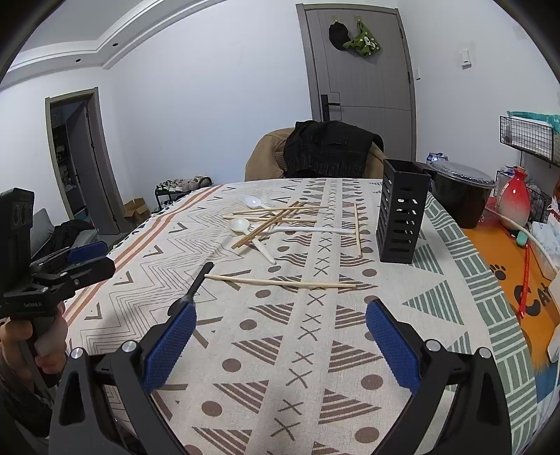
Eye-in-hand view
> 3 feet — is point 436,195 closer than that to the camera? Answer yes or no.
Yes.
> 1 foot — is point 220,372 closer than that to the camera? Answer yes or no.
Yes.
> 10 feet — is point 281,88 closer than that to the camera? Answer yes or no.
Yes.
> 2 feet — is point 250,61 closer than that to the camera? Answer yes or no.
No.
